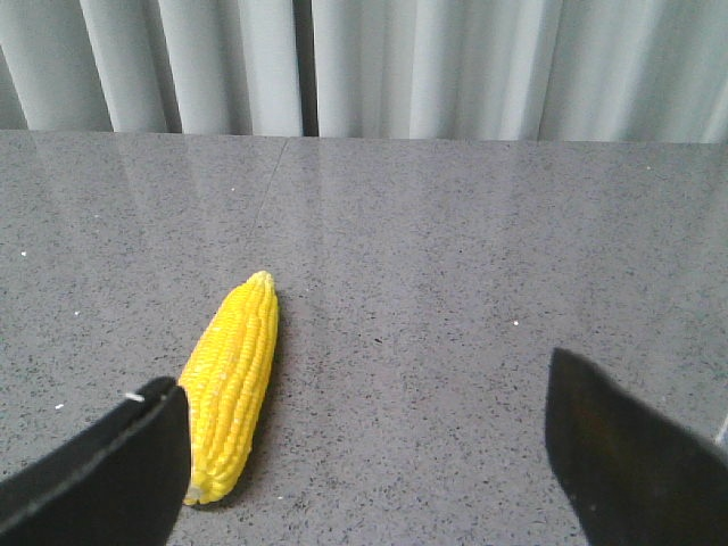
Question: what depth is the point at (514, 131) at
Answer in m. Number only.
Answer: 0.702

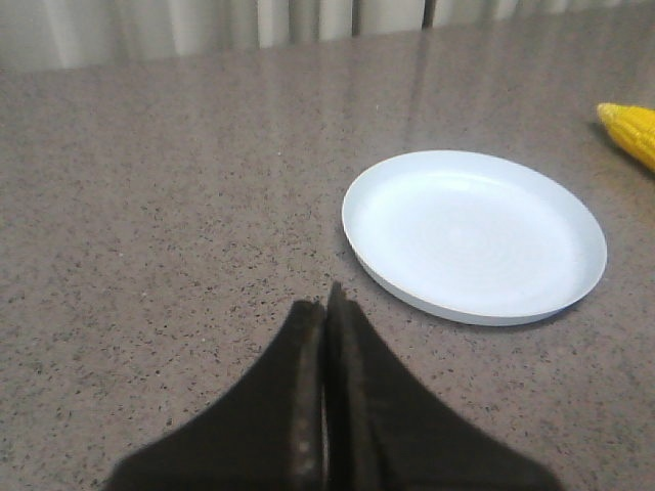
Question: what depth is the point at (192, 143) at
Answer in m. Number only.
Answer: 0.480

